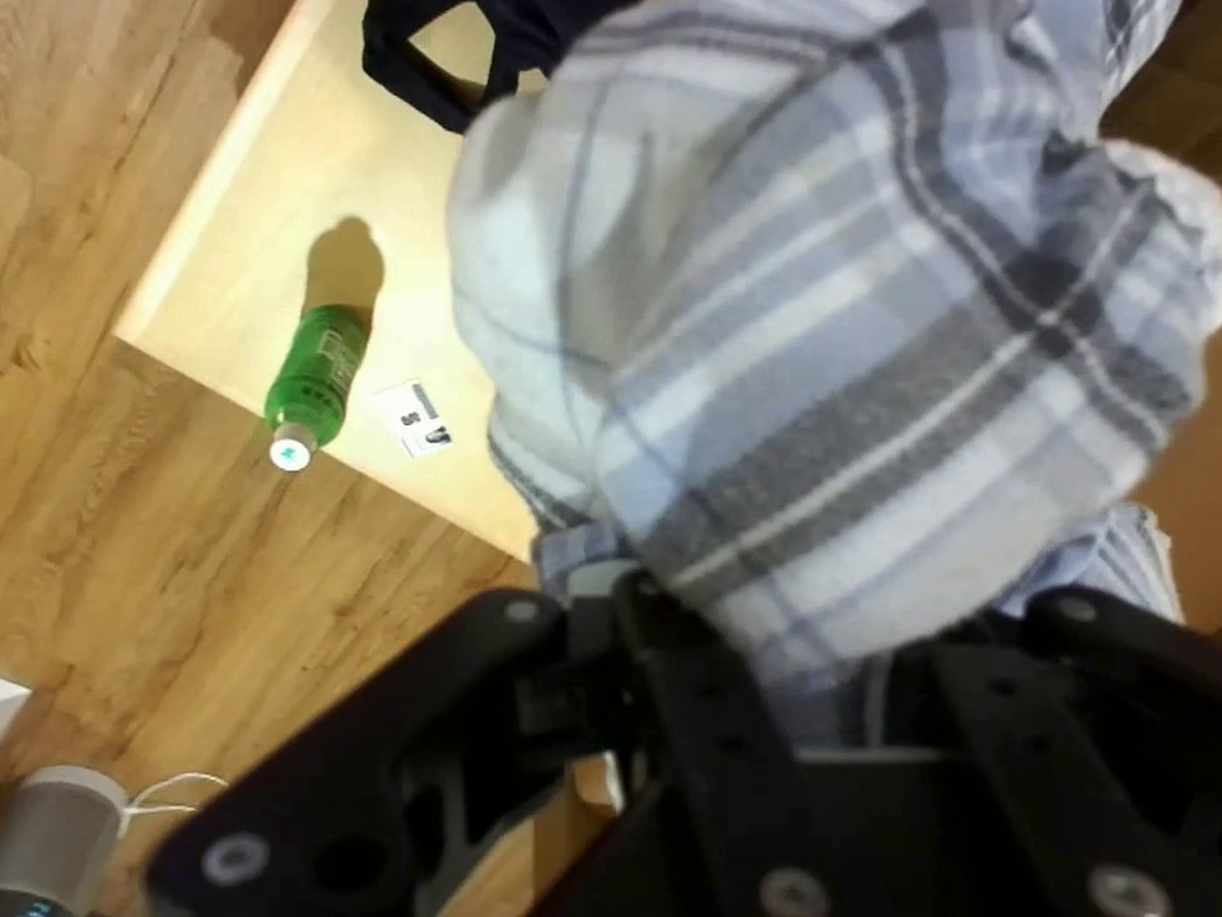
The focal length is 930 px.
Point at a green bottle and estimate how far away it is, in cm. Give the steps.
Position in the image: (316, 376)
Opposite edges: (277, 376), (348, 397)
Apparent size = sqrt((348 - 277)^2 + (397 - 376)^2) = 74 px
Physical size: about 6.0 cm
Distance from the camera = focal length * physical size / apparent size = 930 * 6.0 / 74 = 75.4 cm
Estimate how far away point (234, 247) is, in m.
0.850
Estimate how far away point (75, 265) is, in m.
1.325
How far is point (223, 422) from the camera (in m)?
1.471
